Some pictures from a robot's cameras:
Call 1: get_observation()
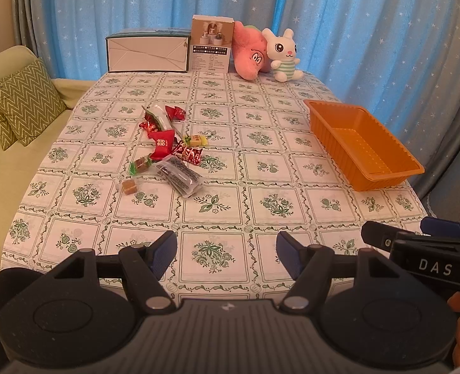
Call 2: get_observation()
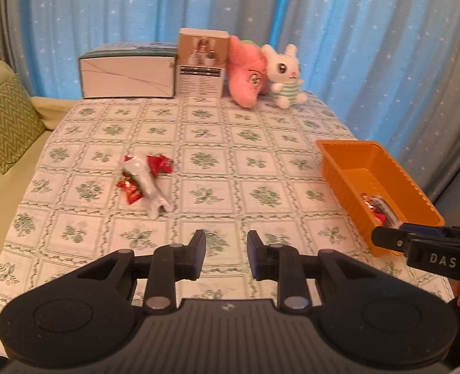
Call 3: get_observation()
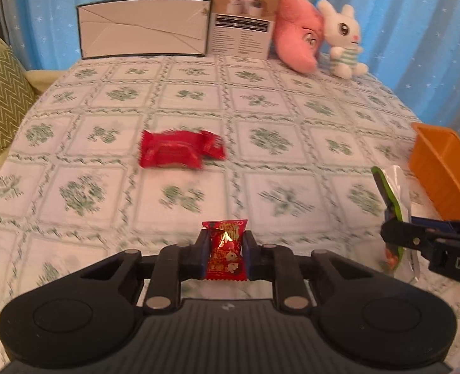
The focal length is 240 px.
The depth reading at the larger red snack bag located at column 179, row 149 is 216 millimetres.
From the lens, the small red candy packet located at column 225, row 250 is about 135 millimetres away.
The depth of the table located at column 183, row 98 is 312 millimetres.
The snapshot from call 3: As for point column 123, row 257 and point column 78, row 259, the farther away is point column 78, row 259.
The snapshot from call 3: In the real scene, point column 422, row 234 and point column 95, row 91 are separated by 425 millimetres, point to point.
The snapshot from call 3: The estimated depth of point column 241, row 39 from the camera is 424 millimetres.
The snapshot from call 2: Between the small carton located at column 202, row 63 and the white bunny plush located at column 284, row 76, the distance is 230 millimetres.
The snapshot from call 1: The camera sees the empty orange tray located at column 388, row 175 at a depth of 361 millimetres.
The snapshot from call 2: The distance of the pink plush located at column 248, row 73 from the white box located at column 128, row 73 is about 333 millimetres.
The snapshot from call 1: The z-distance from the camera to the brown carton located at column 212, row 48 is 664 millimetres.
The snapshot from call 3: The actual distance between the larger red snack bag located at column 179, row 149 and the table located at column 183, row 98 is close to 131 millimetres.
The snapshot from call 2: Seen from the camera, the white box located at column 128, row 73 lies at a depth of 533 millimetres.
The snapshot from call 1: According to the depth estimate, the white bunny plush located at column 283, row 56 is 672 millimetres from the camera.
